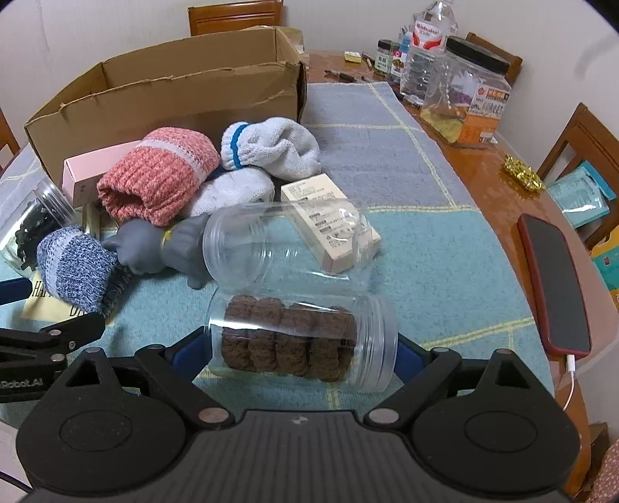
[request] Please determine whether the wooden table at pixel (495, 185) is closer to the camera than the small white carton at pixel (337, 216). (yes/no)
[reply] no
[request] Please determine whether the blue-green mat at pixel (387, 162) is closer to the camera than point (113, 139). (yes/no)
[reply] no
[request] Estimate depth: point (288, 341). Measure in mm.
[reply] The depth is 112 mm.
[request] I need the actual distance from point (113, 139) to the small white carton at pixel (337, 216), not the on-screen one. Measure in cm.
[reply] 22.1 cm
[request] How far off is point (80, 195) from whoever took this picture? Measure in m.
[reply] It's roughly 0.183 m from the lens.
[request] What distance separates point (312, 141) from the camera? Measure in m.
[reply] The depth is 0.223 m.
